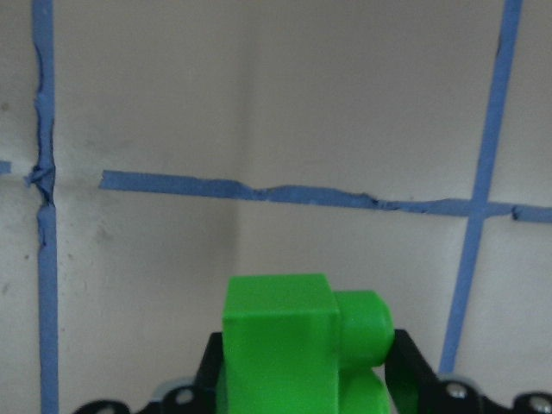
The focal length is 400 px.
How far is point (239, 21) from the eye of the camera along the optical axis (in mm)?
203

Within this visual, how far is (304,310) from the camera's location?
127 mm

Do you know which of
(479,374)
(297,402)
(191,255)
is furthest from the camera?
(479,374)

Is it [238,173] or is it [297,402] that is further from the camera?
[238,173]

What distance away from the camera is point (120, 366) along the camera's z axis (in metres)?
0.23

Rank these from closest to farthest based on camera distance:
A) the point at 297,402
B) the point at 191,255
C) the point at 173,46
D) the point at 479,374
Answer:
the point at 297,402
the point at 173,46
the point at 191,255
the point at 479,374

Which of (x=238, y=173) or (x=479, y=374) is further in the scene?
(x=479, y=374)

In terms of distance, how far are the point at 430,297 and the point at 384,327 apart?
12.0cm

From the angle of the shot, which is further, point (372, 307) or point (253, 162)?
point (253, 162)

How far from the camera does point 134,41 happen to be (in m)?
0.20

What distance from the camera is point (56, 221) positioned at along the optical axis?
216 millimetres

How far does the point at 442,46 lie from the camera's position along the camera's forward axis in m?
0.21

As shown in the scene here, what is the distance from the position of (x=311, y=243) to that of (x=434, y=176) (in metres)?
0.08

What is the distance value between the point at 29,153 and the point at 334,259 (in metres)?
0.17

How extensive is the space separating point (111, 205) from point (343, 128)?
0.13 metres

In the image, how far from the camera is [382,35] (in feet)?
0.69

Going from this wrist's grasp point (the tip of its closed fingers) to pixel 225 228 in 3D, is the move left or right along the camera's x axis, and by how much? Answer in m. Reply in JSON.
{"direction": "left", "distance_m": 0.041}

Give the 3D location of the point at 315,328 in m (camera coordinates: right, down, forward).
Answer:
(0.012, 0.038, 0.127)

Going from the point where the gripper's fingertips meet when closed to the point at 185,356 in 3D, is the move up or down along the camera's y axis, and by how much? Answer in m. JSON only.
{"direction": "down", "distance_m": 0.031}

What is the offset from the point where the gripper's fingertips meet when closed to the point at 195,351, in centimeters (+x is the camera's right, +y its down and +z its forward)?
(-6.0, 2.8, 7.7)

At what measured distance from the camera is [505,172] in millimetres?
231

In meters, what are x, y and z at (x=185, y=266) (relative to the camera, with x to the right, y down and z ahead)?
(-0.052, 0.034, 0.226)

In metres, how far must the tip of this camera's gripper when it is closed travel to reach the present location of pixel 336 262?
0.08

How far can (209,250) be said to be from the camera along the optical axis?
0.23 m

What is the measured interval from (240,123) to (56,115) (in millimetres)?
94

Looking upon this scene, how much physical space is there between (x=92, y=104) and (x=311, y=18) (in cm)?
12.1

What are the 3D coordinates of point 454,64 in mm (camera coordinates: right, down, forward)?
(95, -77, 216)
